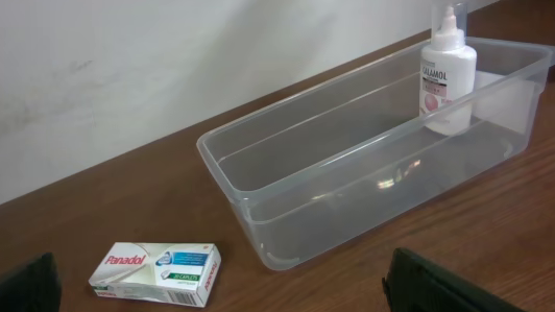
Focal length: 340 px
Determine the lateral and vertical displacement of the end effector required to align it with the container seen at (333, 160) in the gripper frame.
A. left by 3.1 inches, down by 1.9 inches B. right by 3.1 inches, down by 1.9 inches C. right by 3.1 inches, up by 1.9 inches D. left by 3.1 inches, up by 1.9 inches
B.
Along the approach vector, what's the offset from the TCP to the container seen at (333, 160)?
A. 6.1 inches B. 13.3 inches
A.
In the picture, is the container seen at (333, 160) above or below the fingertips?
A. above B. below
A.
